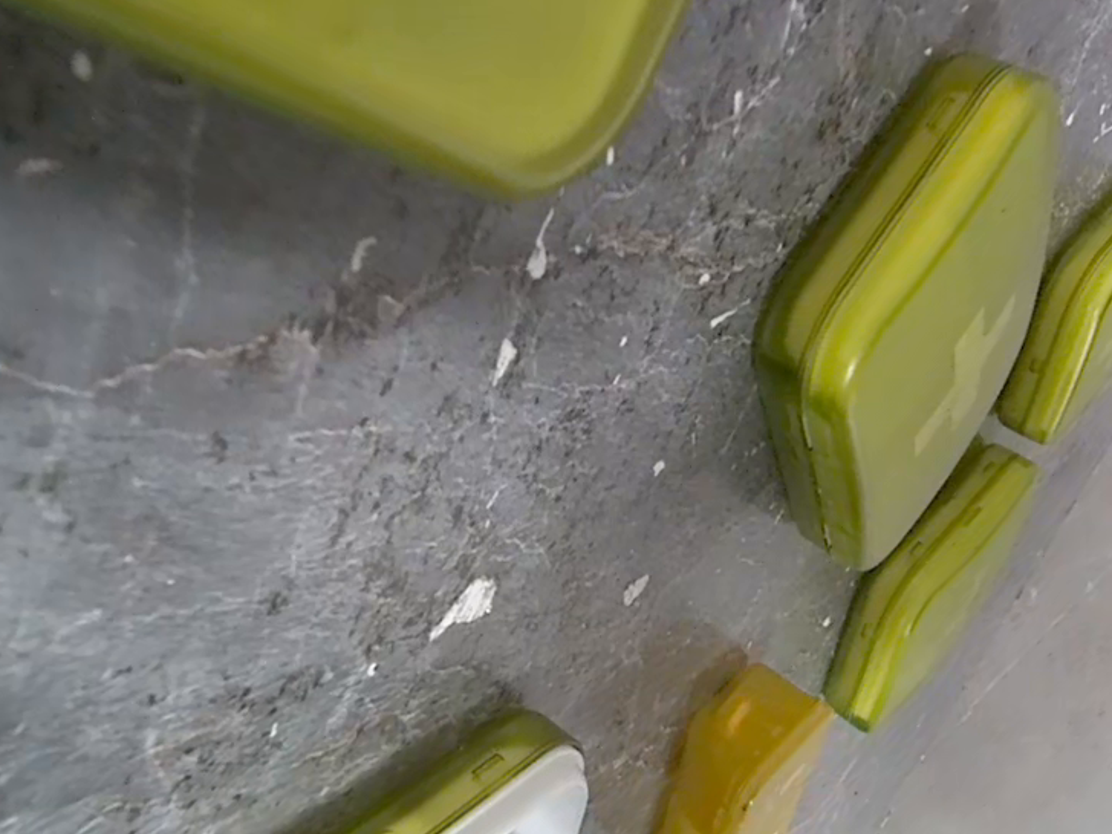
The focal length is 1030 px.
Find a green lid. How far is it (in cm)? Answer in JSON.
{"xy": [923, 596], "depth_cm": 31.3}
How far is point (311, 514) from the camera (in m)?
0.12
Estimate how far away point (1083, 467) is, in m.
0.60
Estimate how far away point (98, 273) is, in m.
0.08
